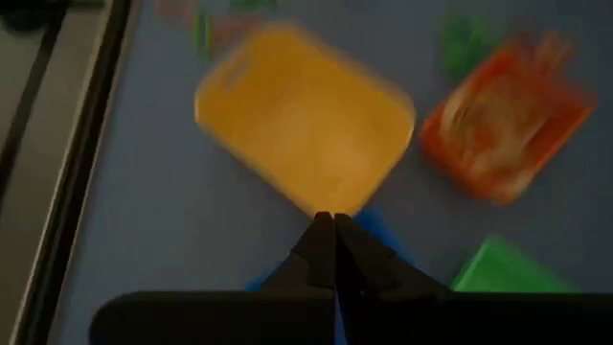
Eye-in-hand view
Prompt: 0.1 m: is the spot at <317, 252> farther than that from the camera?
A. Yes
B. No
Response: B.

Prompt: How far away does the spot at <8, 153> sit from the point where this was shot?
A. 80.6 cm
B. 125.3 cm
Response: B.

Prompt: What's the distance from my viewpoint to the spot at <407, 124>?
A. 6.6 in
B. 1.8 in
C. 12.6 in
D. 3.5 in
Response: C.

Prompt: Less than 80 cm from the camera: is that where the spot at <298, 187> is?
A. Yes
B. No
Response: A.

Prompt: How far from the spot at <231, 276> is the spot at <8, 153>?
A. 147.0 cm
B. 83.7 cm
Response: A.

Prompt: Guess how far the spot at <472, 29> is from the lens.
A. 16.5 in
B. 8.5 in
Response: A.

